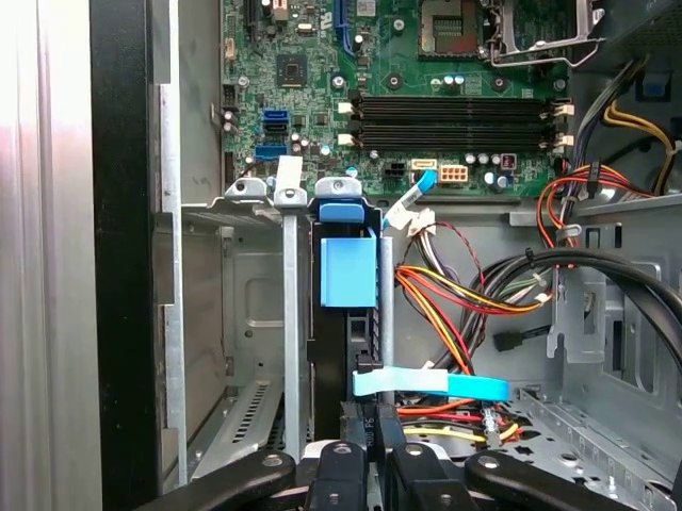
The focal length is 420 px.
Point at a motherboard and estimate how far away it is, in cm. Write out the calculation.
Location: (379, 91)
Opposite edges: (223, 98), (562, 98)
Size in pixels = 562 - 223 = 339 px
True size ≈ 23.6 cm
Distance = focal length × true size / size in pixels = 420 × 23.6 / 339 = 29.2 cm
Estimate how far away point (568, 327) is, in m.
0.26
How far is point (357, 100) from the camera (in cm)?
28.2
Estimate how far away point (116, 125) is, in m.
0.14
